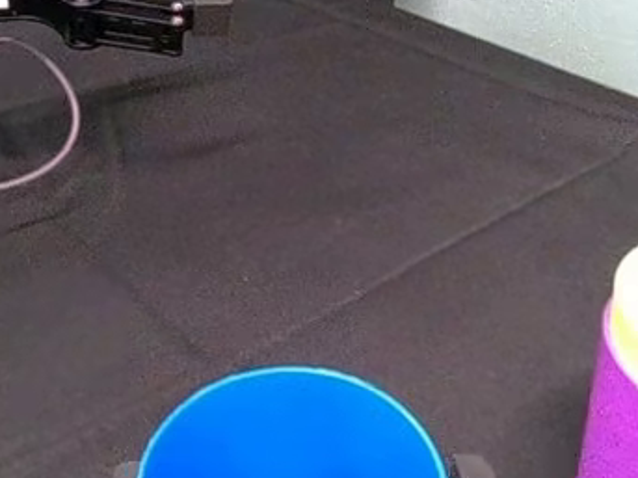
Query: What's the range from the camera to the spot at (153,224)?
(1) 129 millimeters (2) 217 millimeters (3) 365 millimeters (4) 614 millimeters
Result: (3)
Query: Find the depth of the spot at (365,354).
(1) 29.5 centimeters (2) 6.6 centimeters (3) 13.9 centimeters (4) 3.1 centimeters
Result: (1)
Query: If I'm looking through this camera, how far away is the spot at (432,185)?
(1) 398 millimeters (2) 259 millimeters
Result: (1)
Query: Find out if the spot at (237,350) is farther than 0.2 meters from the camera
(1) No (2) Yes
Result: (2)
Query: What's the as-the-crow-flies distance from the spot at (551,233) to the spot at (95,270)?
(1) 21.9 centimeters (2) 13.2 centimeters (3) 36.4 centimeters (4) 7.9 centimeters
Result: (1)
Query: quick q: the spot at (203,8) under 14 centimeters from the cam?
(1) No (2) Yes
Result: (1)
